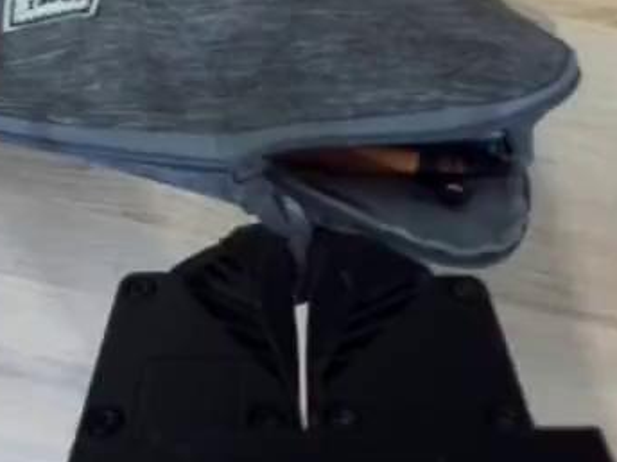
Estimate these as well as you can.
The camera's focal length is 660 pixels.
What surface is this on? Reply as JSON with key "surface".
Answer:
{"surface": "pale, wood-grained surface"}
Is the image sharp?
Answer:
No, it looks soft and somewhat blurry.
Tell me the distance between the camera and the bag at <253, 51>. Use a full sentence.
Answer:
As far as I can tell, the bag at <253, 51> is 221 mm from the camera.
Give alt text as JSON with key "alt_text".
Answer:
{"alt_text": "A black gripper at the edge of a partly open grey fabric pouch with items inside"}
